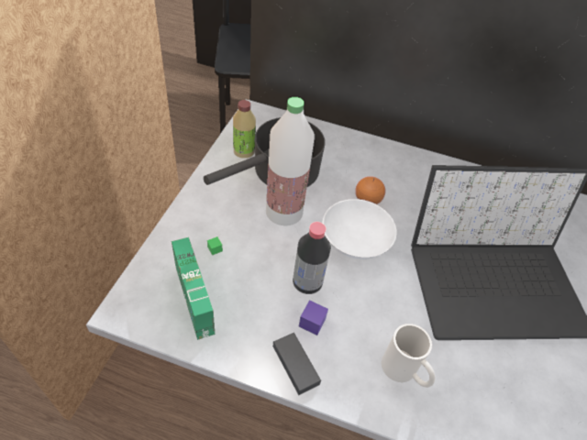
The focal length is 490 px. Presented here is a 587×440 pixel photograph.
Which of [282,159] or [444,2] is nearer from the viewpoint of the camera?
[282,159]

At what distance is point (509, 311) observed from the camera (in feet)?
3.348

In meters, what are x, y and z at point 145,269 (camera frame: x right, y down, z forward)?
(-0.308, 0.104, 1.027)

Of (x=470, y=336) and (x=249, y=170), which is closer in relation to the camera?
(x=470, y=336)

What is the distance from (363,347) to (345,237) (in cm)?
26.7

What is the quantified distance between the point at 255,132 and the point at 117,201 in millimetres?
496

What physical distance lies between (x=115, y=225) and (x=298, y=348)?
80.8cm

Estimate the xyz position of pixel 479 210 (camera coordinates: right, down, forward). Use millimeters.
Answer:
(399, -21, 1062)

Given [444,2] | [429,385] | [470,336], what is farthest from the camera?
[444,2]

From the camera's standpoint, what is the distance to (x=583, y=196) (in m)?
1.281

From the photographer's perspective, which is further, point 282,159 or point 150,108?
point 150,108

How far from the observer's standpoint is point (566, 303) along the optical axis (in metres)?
1.044

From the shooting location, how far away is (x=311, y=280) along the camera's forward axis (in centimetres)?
98.3

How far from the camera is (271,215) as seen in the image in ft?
3.692

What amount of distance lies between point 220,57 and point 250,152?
1067 mm

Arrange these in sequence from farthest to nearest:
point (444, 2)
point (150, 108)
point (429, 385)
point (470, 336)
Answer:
1. point (150, 108)
2. point (444, 2)
3. point (470, 336)
4. point (429, 385)

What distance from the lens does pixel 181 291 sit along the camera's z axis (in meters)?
1.001

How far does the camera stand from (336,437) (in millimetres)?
1608

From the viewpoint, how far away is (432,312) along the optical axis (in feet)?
3.293

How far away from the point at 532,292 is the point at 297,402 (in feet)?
1.835

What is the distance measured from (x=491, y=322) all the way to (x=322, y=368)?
0.362m

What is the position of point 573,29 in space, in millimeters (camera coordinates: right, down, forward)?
(609, -414, 1075)

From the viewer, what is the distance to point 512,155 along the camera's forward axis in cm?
134.6
